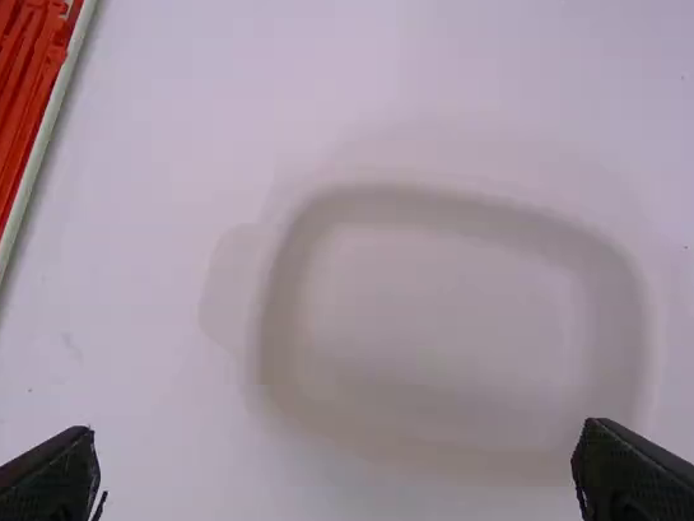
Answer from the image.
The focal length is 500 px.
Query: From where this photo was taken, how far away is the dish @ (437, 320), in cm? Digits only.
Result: 27.4
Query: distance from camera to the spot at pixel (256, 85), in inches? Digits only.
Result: 12.1
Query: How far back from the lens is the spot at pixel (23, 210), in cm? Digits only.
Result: 28.7
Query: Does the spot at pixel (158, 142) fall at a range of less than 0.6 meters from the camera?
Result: Yep
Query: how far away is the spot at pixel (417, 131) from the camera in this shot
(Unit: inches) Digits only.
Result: 11.8
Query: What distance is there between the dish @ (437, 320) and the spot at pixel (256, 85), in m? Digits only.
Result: 0.179
